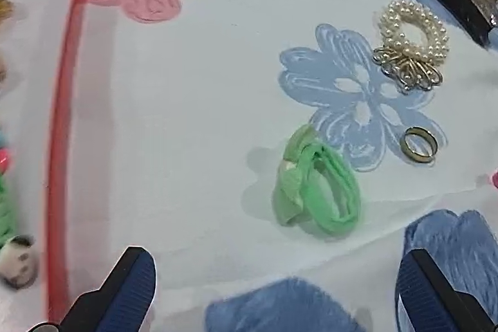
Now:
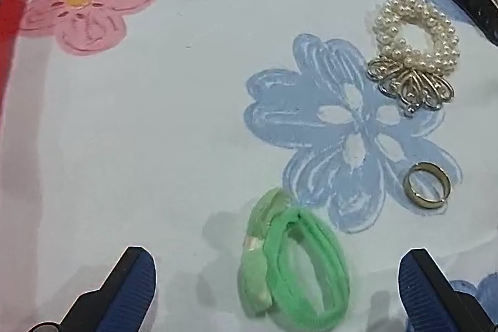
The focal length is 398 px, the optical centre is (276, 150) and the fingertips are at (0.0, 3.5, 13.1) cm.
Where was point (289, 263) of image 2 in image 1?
[316, 182]
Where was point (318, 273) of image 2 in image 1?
[335, 196]
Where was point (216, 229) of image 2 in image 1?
[257, 159]
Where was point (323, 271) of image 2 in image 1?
[340, 192]
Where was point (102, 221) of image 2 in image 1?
[166, 148]
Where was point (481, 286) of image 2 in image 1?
[462, 217]
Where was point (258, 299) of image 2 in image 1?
[293, 203]
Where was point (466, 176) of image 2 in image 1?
[451, 142]
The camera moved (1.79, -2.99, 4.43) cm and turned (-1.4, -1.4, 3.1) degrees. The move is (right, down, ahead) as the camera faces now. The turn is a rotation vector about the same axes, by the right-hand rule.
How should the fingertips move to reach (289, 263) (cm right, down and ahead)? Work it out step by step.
In image 1: (316, 182)
Lens distortion: small
Without the rotation = (316, 182) rotated by (1.4, 1.4, -3.1) degrees = (327, 170)
Disparity in y = 170 - 263 = -93 px
Pixels from centre = 170 - 150 = 20 px
Depth = (focal length * move down - pixels from centre * move ahead) / disparity = (398 * (-2.99) - 20 * 4.43) / (-93) = (-1190.02 - 88.6) / (-93) = -1278.62 / (-93) = 13.7 cm
Right of the camera = (x - centre x) * depth / focal length = (289 - 276) * 13.7 / 398 = 0.4 cm
Down from the camera = (y - centre y) * depth / focal length = (263 - 150) * 13.7 / 398 = 3.9 cm
From the fingertips = (right, down, depth) - fingertips = (0.4, 3.9, 13.7) - (0.0, 3.5, 13.1) = (0.4, 0.4, 0.6) cm
Is that point where the fingertips would close? maybe
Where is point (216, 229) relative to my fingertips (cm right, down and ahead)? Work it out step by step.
In image 1: (257, 159)
Lens distortion: small
Without the rotation = (257, 159) rotated by (1.4, 1.4, -3.1) degrees = (267, 150)
Disparity in y = 150 - 229 = -79 px
Pixels from centre = 150 - 150 = 0 px
Depth = (focal length * move down - pixels from centre * move ahead) / disparity = (398 * (-2.99) - 0 * 4.43) / (-79) = (-1190.02 - 0) / (-79) = -1190.02 / (-79) = 15.1 cm
Right of the camera = (x - centre x) * depth / focal length = (216 - 276) * 15.1 / 398 = -2.3 cm
Down from the camera = (y - centre y) * depth / focal length = (229 - 150) * 15.1 / 398 = 3.0 cm
From the fingertips = (right, down, depth) - fingertips = (-2.3, 3.0, 15.1) - (0.0, 3.5, 13.1) = (-2.3, -0.5, 2.0) cm
Is that point where the fingertips would close? no
